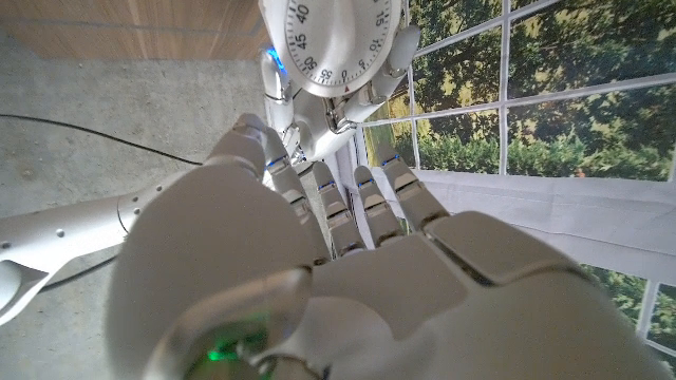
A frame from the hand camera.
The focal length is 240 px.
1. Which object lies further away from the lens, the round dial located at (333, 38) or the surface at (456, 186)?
the surface at (456, 186)
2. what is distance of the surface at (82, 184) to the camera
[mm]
around 680 millimetres
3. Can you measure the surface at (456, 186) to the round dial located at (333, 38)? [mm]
around 538 millimetres
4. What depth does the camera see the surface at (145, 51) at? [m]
around 0.66 metres
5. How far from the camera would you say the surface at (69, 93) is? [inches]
around 26 inches
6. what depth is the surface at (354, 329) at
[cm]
around 5 centimetres
